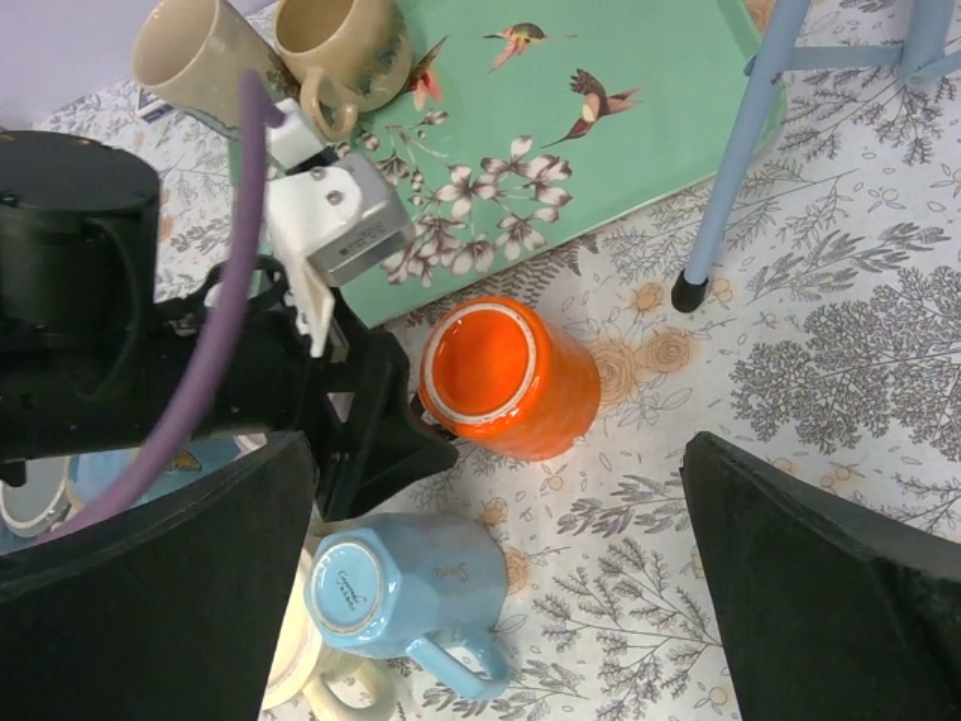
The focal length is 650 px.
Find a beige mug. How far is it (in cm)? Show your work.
Pixel: (341, 36)
Opposite edges: (290, 70), (410, 70)
Apparent span = 410 - 290 = 120 px
Real span: about 9.4 cm
Depth = focal length * real span / apparent span = 650 * 9.4 / 120 = 50.9 cm
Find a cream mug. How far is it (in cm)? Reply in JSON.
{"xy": [310, 667], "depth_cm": 36.3}
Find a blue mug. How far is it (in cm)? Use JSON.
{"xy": [407, 585], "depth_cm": 32.6}
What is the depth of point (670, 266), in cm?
42.1
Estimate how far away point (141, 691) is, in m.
0.080
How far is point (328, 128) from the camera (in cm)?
52.1
